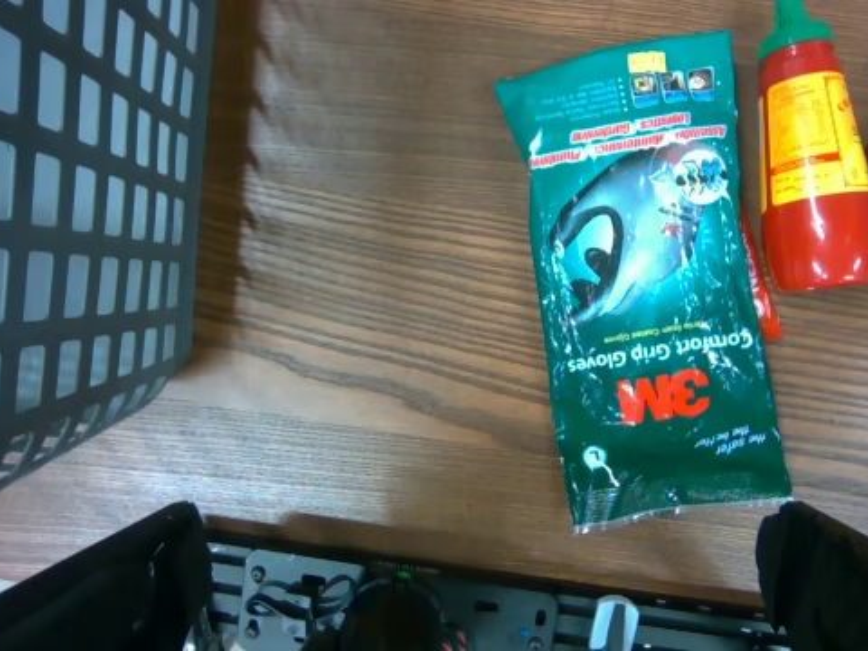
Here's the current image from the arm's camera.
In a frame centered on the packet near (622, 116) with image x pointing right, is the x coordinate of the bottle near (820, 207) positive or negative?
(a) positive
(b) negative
a
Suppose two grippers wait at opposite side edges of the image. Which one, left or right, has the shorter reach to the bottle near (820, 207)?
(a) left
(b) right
b
